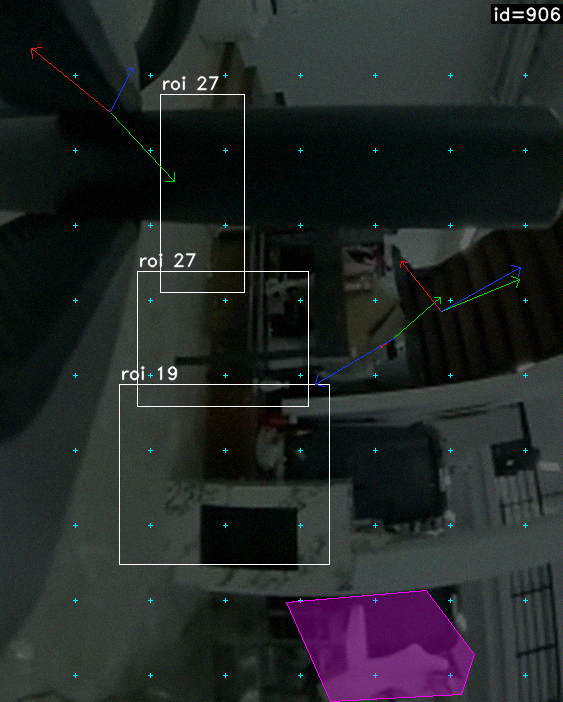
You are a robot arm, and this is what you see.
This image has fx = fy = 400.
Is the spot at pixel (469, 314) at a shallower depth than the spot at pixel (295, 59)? No.
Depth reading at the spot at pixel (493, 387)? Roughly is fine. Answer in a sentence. The distance from the camera to the spot at pixel (493, 387) is 8 ft.
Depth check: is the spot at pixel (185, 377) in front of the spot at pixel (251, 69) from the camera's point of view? Yes.
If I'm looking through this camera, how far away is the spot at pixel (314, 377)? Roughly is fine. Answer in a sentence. The distance between the camera and the spot at pixel (314, 377) comes out to 9 ft.
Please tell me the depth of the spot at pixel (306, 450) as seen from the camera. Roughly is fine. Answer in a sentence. Looking through the camera, the spot at pixel (306, 450) is about 8 ft away.
